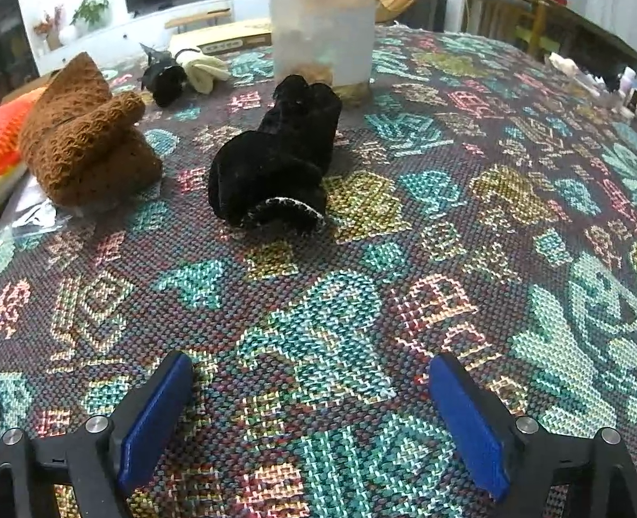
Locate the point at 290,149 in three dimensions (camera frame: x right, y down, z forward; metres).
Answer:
(-0.013, -0.052, 0.151)

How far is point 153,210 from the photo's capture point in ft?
0.556

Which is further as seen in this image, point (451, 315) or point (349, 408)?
point (451, 315)

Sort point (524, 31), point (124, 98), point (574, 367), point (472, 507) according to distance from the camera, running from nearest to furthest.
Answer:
1. point (472, 507)
2. point (574, 367)
3. point (124, 98)
4. point (524, 31)

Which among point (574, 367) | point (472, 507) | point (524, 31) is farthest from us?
point (524, 31)

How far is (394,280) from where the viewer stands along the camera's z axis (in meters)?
0.141

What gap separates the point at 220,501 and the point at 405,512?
6.0 centimetres

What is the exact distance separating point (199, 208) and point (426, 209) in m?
0.122

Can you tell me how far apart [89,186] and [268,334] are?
0.126 metres

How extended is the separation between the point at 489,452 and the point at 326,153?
0.155 metres

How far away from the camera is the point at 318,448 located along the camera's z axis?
0.319ft

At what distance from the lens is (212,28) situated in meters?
0.412

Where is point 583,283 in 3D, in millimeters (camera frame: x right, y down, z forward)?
(144, 12, 138)

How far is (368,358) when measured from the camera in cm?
11.9

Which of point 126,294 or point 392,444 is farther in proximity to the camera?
point 126,294

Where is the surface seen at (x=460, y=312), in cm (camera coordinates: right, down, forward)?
(6.0, 2.2, 13.0)

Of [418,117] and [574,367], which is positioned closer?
[574,367]

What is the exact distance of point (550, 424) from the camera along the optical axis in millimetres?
95

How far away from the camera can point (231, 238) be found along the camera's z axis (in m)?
0.157

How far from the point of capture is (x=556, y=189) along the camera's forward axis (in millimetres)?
192

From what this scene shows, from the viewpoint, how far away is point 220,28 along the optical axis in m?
0.404

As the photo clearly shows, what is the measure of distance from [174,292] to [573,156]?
0.330 metres

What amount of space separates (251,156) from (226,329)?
0.244 ft
